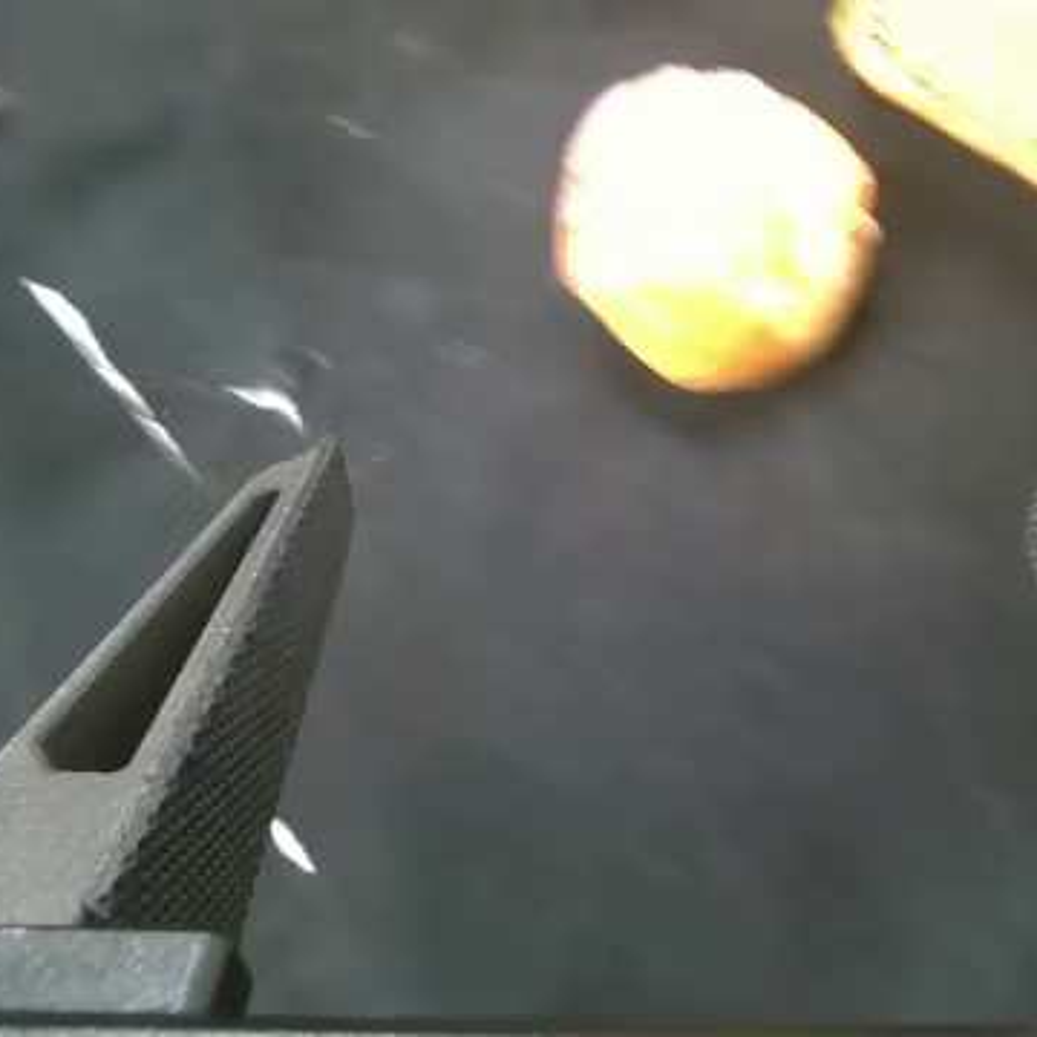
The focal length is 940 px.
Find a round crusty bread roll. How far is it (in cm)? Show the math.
Position in the image: (718, 231)
Opposite edges: (637, 352), (782, 99)
Span in pixels = √((782 - 637)² + (352 - 99)²) = 292 px
True span ≈ 7.0 cm
Distance from the camera = focal length · true span / span in pixels = 940 · 7.0 / 292 = 22.5 cm
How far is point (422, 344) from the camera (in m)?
0.287
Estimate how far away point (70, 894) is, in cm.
6.8
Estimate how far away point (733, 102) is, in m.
0.227
